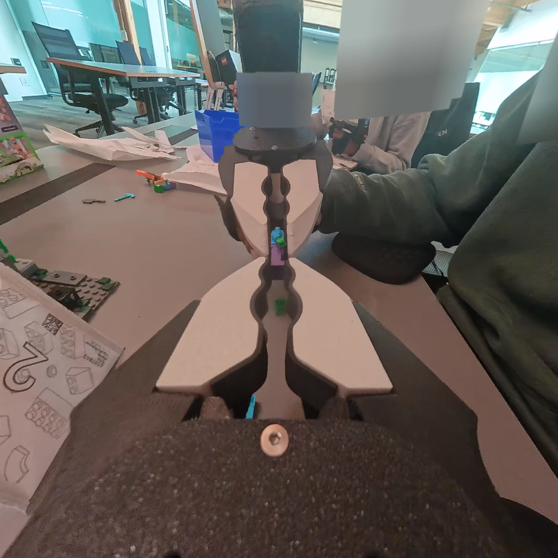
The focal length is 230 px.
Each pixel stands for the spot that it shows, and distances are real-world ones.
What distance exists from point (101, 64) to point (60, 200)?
11.042 feet

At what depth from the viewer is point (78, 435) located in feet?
0.172

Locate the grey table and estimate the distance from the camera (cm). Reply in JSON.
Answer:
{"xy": [151, 247], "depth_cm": 30.4}

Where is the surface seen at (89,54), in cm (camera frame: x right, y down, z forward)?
(-348.1, -412.1, 429.1)

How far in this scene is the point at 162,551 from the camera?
0.118ft

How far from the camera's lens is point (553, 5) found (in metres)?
3.832

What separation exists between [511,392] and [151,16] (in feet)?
24.321

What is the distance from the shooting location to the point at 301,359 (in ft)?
0.233

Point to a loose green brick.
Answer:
(280, 306)

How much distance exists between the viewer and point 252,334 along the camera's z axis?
7.9cm

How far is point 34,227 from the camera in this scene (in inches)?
12.02

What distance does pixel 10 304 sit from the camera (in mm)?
131

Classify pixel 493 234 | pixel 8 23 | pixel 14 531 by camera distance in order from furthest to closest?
pixel 8 23, pixel 493 234, pixel 14 531

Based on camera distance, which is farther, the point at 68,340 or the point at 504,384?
the point at 504,384

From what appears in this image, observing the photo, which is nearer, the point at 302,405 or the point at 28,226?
the point at 302,405

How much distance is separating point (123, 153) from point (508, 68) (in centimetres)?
673.1

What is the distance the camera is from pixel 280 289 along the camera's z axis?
0.275 meters

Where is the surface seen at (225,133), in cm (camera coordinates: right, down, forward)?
(-13.4, -36.5, 58.6)

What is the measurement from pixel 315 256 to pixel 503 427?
0.248 metres
